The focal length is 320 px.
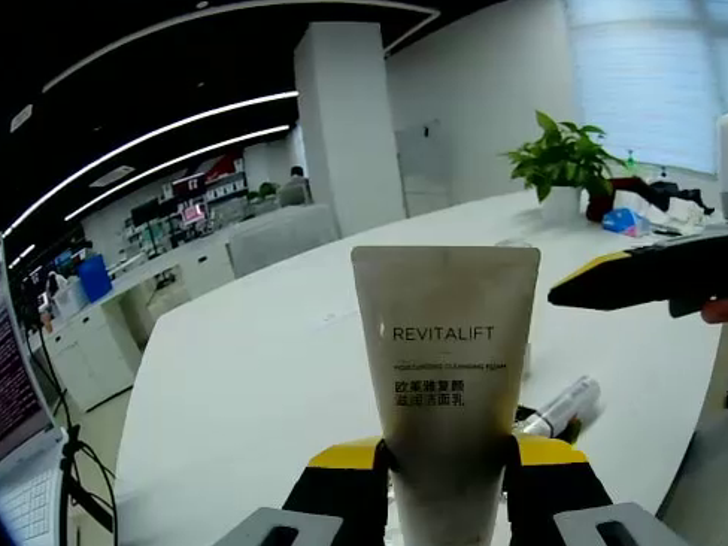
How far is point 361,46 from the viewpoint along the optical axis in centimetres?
237.5

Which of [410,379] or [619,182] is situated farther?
[619,182]

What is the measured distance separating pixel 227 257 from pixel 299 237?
1.097 meters

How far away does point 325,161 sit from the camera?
2.687 m

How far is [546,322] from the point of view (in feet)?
1.387

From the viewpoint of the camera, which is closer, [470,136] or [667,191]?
[667,191]

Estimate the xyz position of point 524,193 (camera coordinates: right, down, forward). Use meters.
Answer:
(0.831, -0.447, 1.492)

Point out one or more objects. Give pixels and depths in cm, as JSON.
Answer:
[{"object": "long white table", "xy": [270, 355], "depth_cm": 53.0}, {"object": "small tube", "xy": [561, 408], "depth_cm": 23.5}, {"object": "potted plant", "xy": [569, 166], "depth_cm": 74.6}]

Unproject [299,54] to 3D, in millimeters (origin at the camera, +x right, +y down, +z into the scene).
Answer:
(-763, -2120, 2512)

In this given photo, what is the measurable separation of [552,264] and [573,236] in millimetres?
242

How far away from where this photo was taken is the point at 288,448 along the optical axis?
0.325 metres

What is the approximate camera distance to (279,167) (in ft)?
20.392

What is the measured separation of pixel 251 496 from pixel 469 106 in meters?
3.096

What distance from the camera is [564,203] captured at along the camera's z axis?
33.40 inches

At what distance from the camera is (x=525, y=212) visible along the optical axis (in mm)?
1079

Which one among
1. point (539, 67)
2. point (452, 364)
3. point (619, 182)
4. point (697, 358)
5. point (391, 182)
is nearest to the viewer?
point (452, 364)

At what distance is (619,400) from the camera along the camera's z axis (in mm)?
242

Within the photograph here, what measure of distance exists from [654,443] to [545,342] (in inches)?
8.67
